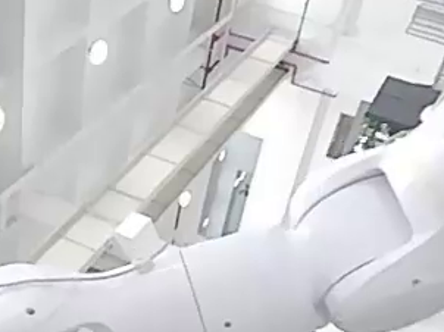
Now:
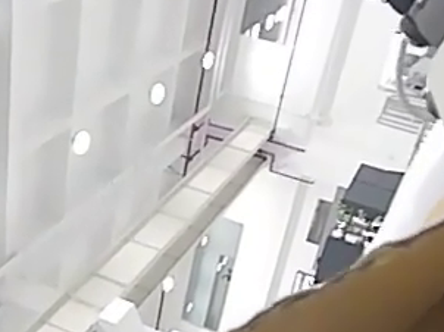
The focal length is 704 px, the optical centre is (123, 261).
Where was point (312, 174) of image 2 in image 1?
[335, 86]
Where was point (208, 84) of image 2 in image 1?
out of view
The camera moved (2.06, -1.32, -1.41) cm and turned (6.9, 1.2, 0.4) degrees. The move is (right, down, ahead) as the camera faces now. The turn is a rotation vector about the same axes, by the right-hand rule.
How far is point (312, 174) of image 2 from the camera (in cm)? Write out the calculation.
In image 1: (335, 86)
Lens distortion: too large to triangulate
Depth by eye ≈ 660.2 cm
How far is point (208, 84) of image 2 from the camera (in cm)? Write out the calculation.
In image 1: out of view, so can't triangulate
Depth by eye ≈ 725.8 cm
